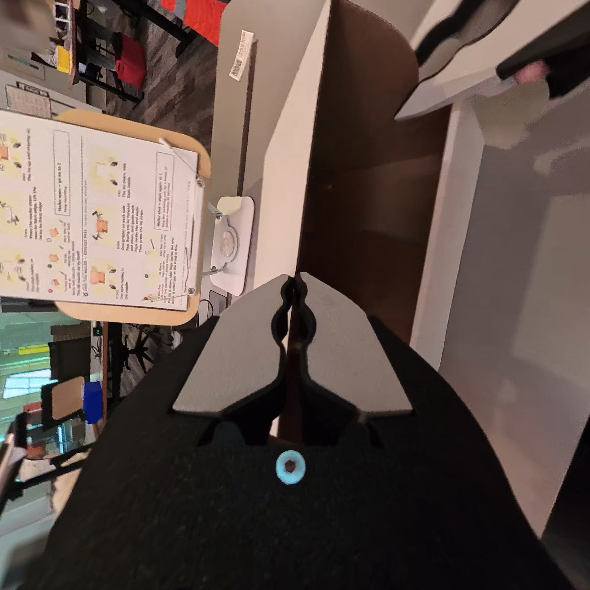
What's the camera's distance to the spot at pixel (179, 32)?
around 216.0 cm

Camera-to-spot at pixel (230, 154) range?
around 60.1 cm

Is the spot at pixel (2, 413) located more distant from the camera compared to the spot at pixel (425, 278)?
yes

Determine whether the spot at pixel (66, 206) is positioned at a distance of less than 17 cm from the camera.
no

